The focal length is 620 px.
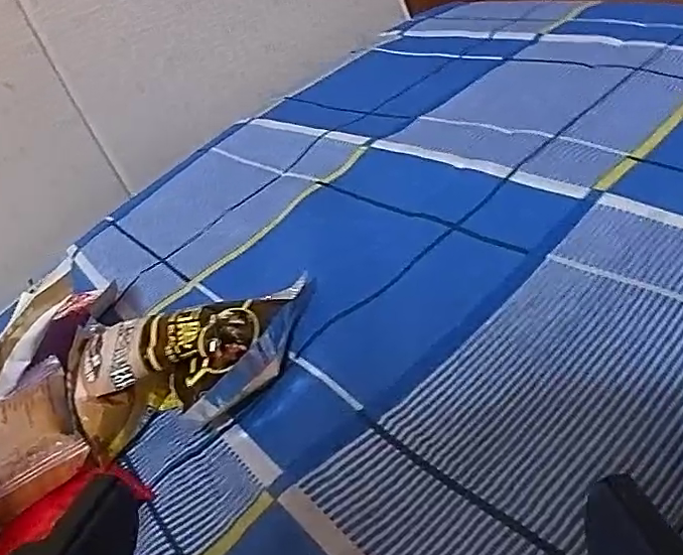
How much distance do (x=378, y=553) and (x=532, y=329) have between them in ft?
0.303

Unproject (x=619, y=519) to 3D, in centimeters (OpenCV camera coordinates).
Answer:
(4.7, 4.1, 9.2)

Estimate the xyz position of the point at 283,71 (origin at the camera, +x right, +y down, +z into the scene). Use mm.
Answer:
(-56, -196, 565)

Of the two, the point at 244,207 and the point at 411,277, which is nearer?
the point at 411,277

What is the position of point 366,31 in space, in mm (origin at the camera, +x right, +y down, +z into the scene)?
(24, -254, 604)

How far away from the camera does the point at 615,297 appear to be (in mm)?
200

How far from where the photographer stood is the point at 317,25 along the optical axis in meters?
0.571

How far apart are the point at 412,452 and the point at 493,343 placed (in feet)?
0.159

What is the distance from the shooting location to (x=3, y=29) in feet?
1.348

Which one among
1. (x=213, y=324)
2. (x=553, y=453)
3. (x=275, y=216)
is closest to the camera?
(x=553, y=453)

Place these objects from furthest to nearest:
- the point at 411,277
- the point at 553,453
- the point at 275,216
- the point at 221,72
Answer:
the point at 221,72, the point at 275,216, the point at 411,277, the point at 553,453

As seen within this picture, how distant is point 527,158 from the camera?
0.290 meters

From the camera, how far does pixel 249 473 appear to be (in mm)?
206

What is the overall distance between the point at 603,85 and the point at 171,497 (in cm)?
30.4

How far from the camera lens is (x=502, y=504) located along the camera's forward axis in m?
0.160

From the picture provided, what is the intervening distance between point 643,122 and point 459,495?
21.2cm

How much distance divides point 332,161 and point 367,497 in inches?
9.32

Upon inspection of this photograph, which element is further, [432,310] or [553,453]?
[432,310]

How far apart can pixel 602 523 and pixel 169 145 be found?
49.5cm

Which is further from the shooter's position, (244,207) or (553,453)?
(244,207)

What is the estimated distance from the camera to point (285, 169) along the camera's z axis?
1.286ft

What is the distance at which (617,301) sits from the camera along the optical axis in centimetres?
19.9

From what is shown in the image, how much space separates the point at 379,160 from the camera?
1.143 feet
